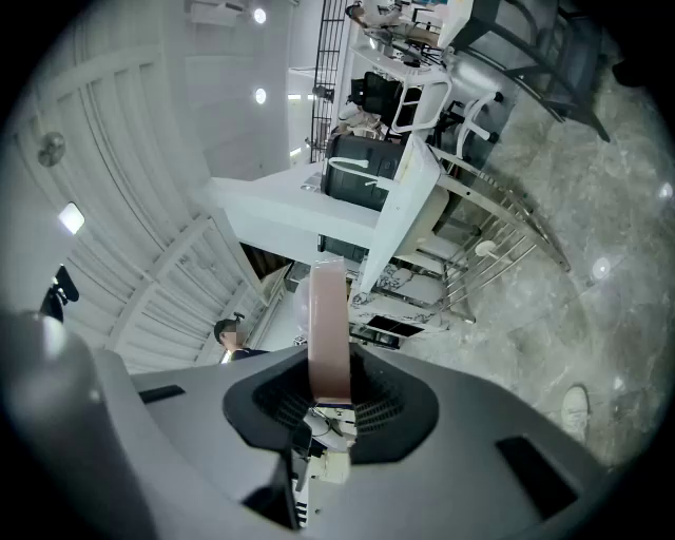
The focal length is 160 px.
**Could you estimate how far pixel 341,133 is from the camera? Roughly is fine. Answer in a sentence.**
The camera sees pixel 341,133 at a depth of 104 centimetres.

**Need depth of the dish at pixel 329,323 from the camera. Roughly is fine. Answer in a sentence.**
The range from the camera to the dish at pixel 329,323 is 10 centimetres.

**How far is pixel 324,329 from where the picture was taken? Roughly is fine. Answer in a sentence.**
Along the camera's viewing axis, pixel 324,329 is 9 centimetres out.

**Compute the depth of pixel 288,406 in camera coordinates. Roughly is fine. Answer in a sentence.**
In this image, the depth of pixel 288,406 is roughly 7 centimetres.

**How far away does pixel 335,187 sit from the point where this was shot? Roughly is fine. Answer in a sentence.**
From the lens, pixel 335,187 is about 125 centimetres away.

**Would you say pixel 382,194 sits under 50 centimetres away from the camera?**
no

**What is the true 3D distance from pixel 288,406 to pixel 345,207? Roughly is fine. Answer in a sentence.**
distance from pixel 288,406 to pixel 345,207 is roughly 132 centimetres

